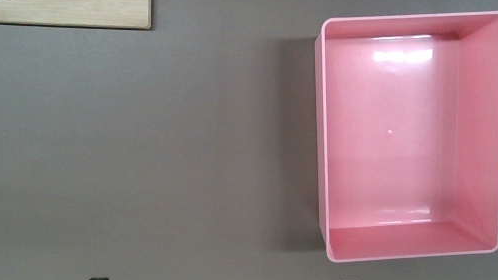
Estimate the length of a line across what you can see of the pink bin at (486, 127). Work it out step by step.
Real size ~ 32.3 cm
Opposite edges: (412, 15), (418, 256)
Size in pixels = sqrt((418 - 412)**2 + (256 - 15)**2) = 241 px
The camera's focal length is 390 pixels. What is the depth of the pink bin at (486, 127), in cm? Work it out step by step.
Distance from the camera = focal length * real size / size in pixels = 390 * 32.3 / 241 = 52.3 cm
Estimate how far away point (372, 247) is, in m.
0.548
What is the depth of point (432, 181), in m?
0.610
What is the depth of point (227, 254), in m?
0.624
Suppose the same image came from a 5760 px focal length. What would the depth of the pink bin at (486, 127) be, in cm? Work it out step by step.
Distance from the camera = focal length * real size / size in pixels = 5760 * 32.3 / 241 = 772.0 cm
